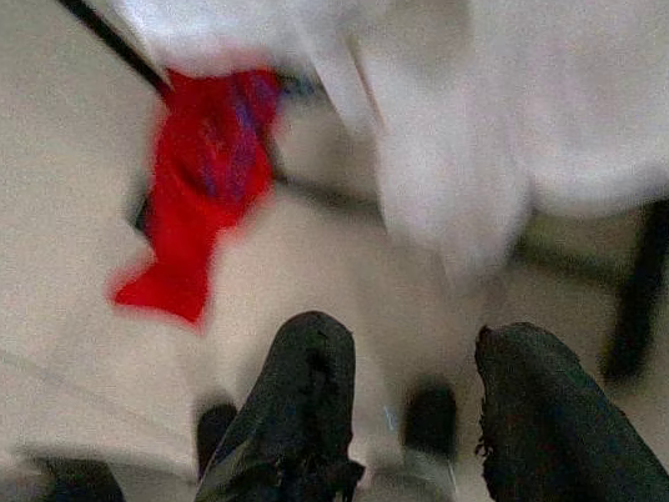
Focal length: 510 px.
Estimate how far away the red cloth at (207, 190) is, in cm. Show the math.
Physical size ≈ 14.4 cm
Edges: (154, 177), (253, 203)
Size in pixels = sqrt((253 - 154)^2 + (203 - 177)^2) = 102 px
Distance from the camera = focal length * physical size / size in pixels = 510 * 14.4 / 102 = 72.0 cm
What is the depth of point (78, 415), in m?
0.709
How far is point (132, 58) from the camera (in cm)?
61.4
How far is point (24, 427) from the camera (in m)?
0.713
